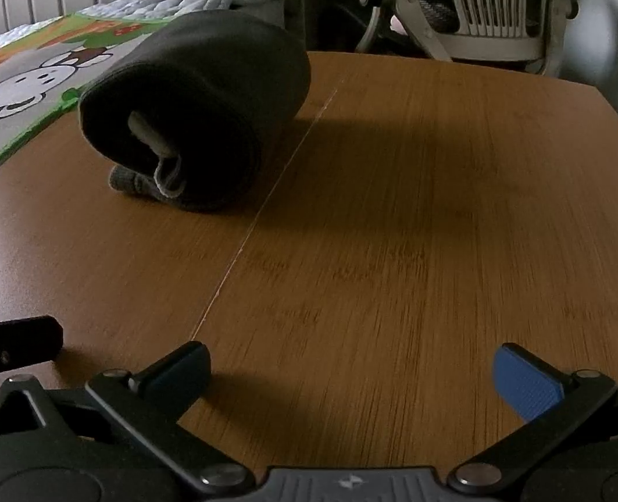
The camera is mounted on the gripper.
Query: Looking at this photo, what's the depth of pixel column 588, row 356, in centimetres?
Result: 14.6
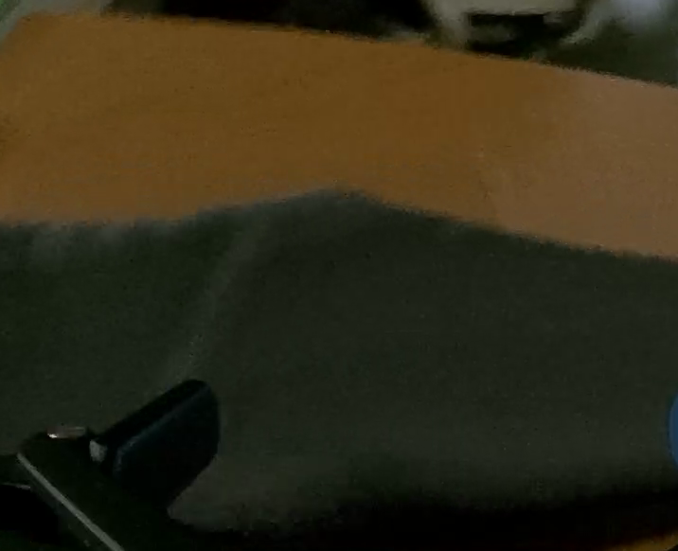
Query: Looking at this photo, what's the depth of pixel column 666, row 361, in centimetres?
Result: 21.9
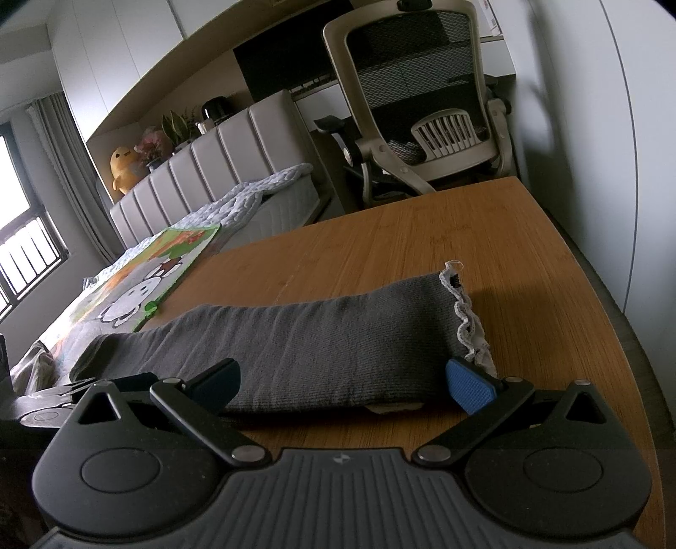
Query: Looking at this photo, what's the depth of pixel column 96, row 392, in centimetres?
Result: 6.6
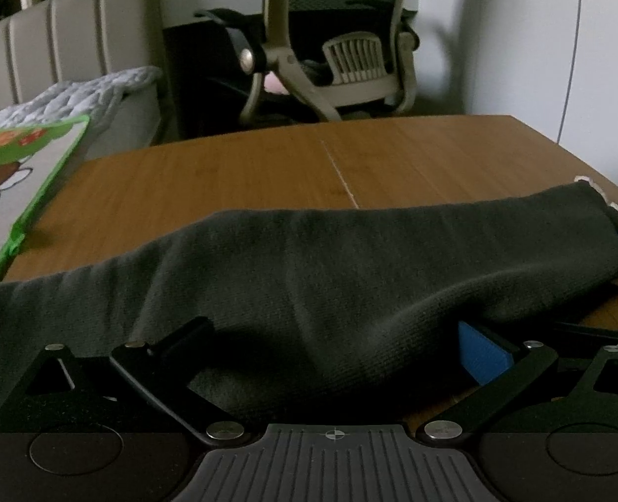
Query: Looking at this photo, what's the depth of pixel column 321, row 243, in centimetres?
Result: 19.2
